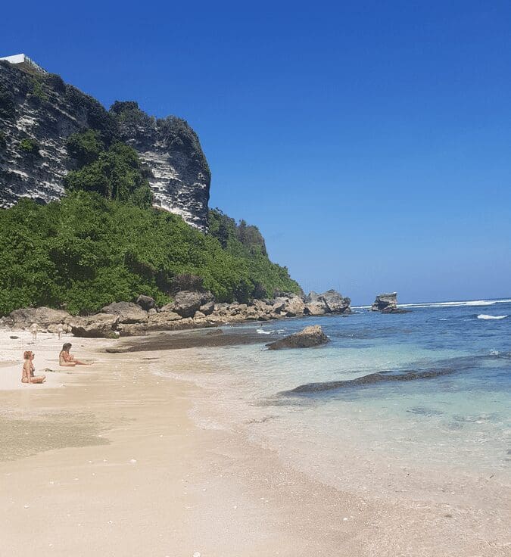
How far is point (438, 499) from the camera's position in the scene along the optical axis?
14.4ft

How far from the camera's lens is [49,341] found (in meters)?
22.5

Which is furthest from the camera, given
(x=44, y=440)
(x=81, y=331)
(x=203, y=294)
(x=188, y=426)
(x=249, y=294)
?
(x=249, y=294)

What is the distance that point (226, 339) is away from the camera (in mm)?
27188

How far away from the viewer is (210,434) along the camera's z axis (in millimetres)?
6820

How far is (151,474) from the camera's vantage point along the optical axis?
4.91 meters

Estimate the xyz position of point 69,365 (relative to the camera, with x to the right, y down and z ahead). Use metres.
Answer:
(-6.17, 2.90, 14.14)

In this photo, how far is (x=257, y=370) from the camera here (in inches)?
573

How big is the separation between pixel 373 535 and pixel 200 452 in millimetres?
2816

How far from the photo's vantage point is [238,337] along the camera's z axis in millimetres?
28516

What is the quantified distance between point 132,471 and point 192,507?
1.25 metres

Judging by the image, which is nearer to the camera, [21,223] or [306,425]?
[306,425]

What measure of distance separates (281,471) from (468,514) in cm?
204

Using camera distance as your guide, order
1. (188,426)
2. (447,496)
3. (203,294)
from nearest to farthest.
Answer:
(447,496)
(188,426)
(203,294)

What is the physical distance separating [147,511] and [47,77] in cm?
7146

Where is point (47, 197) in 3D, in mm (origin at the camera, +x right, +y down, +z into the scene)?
(-27246, -10551, 55875)

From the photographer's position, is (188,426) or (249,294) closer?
(188,426)

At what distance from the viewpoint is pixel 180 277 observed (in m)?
49.2

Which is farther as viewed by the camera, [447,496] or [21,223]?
[21,223]

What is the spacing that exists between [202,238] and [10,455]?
6478 cm

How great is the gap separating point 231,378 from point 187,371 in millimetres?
2308

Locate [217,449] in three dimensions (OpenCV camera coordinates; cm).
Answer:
(-53, 240, 598)

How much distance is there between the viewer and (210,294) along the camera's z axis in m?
50.9
